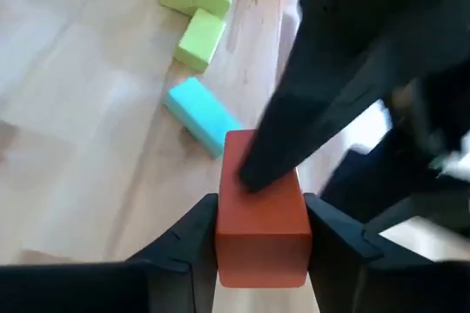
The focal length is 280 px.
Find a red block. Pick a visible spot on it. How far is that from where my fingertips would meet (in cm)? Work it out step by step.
Where the fingertips would meet: at (262, 205), depth ≈ 10.9 cm
Red block: at (263, 229), depth ≈ 8.2 cm
Ahead = object depth - fingertip depth = 8.2 - 10.9 = -2.7 cm
Right of the fingertips ≈ -0.2 cm
Down from the fingertips ≈ 0.2 cm
Straight-line distance = √(ahead² + right² + down²) = √((-2.7)² + (-0.2)² + 0.2²) = 2.7 cm
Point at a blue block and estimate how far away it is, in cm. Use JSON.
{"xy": [201, 113], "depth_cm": 20.8}
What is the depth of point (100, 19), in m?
0.220
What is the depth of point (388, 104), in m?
0.130
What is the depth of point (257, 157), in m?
0.091
